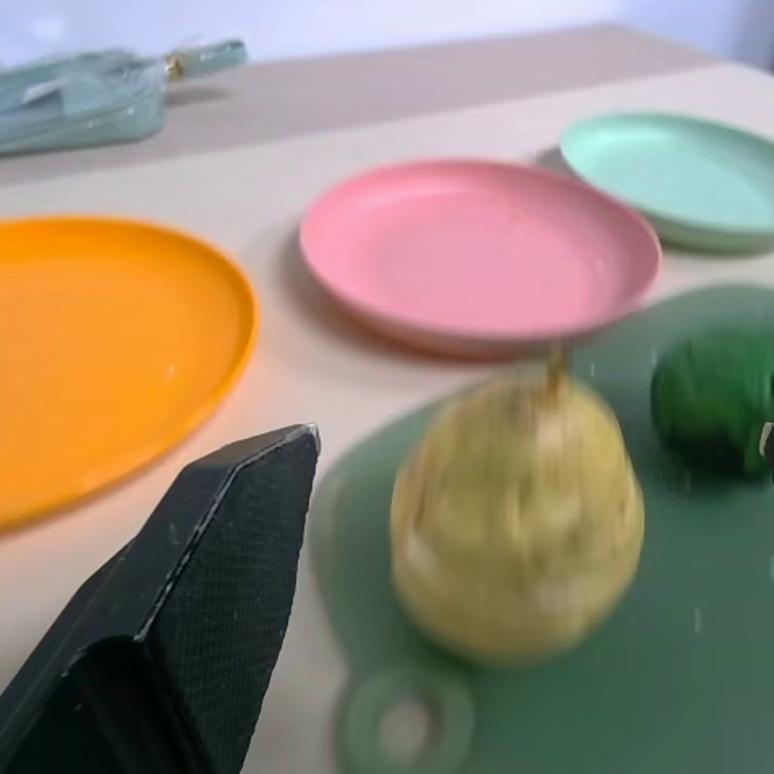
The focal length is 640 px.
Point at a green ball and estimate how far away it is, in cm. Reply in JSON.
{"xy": [719, 384], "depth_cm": 22.4}
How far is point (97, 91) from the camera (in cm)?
47.1
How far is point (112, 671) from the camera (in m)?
0.056
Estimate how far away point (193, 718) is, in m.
0.062
